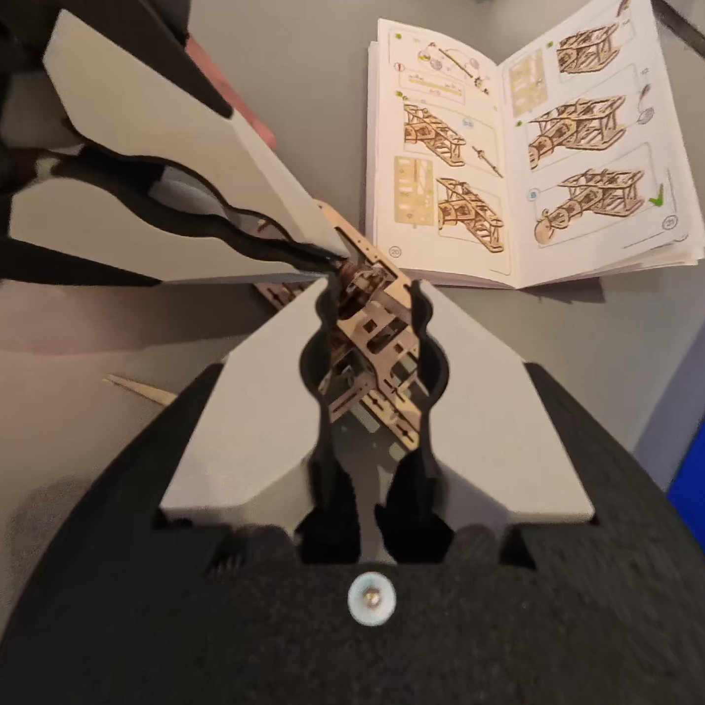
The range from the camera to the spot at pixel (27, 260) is 12.4 centimetres.
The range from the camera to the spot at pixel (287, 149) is 22.7 centimetres.
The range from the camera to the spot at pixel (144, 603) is 5.8 centimetres.
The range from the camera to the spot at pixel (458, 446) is 7.4 centimetres.
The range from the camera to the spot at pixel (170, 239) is 12.9 centimetres.
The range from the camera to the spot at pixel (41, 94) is 11.2 centimetres.
